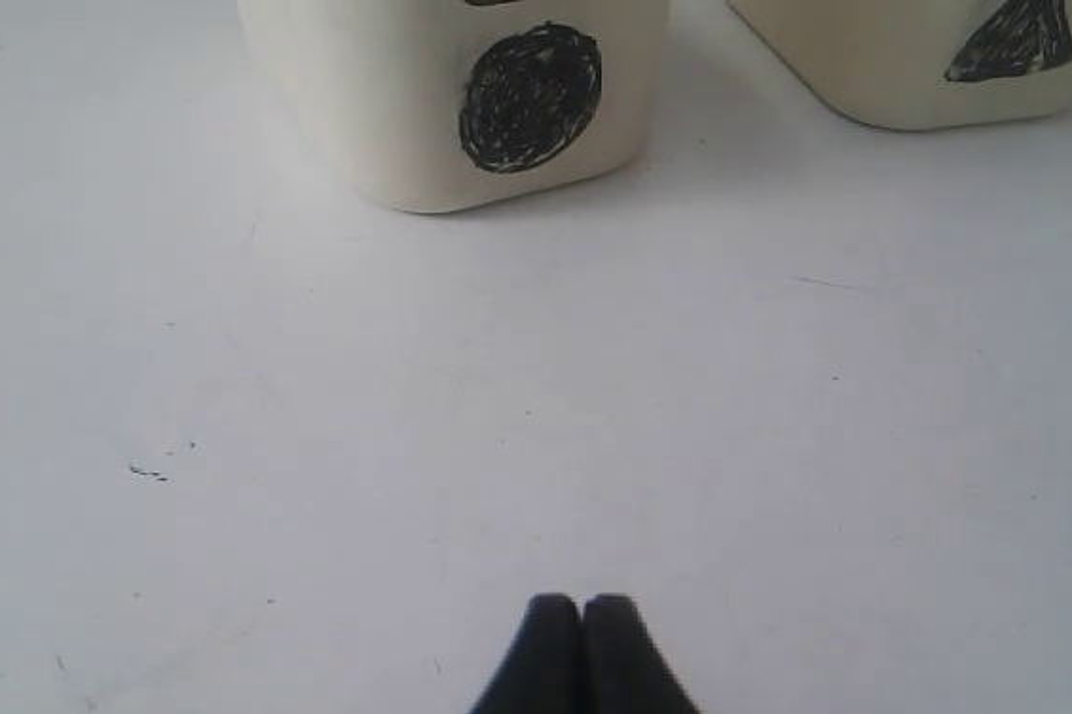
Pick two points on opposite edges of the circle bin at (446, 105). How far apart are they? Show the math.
Actual span ~ 15.9 cm
Edges: (295, 106), (649, 106)
Span in pixels = 649 - 295 = 354 px
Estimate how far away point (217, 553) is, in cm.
28.0
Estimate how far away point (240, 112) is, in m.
0.482
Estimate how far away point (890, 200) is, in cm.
45.0
